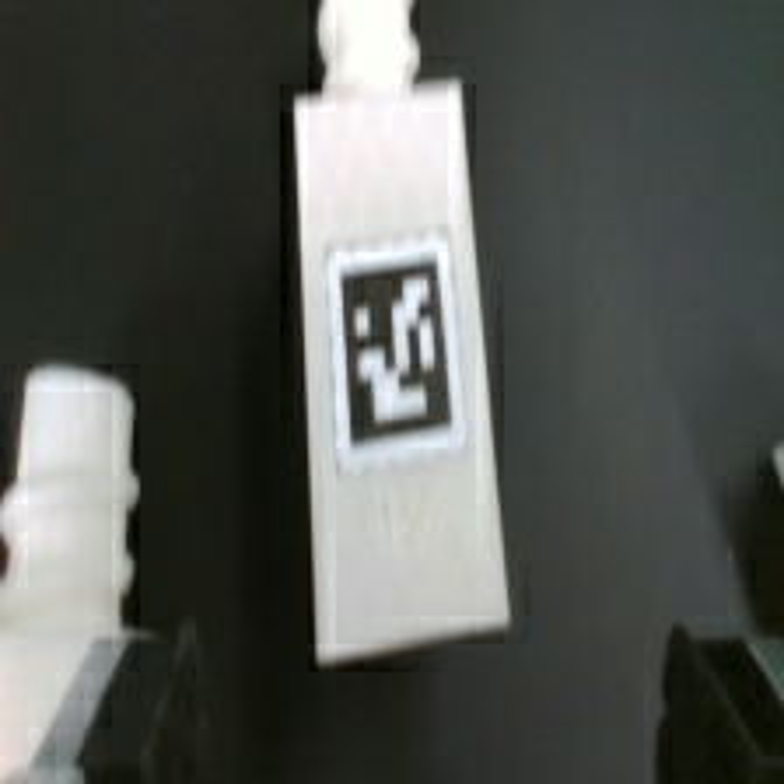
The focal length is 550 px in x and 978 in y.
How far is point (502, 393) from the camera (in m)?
0.146
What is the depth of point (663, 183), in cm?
16.3
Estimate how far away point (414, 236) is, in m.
0.115
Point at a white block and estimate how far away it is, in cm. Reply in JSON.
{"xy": [411, 551], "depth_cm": 10.2}
